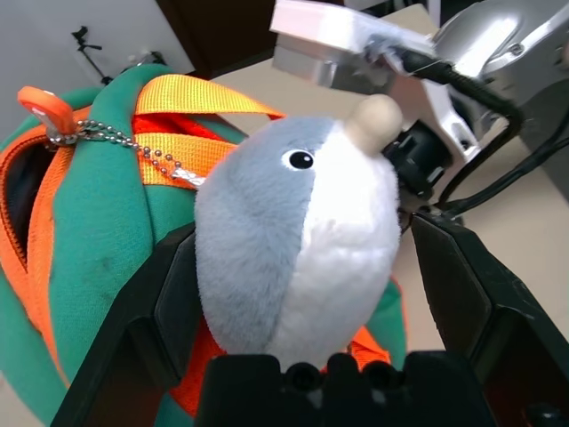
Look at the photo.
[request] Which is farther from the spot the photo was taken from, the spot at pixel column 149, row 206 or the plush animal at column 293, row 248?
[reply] The farther one is the spot at pixel column 149, row 206.
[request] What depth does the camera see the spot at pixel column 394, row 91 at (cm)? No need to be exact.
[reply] Approximately 16 cm.
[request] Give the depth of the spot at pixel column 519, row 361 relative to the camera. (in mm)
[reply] The spot at pixel column 519, row 361 sits about 71 mm away.
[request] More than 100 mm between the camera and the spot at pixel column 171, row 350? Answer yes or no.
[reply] No.
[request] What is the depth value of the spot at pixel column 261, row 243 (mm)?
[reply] Roughly 90 mm.
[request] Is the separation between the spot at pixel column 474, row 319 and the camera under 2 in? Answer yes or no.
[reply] No.
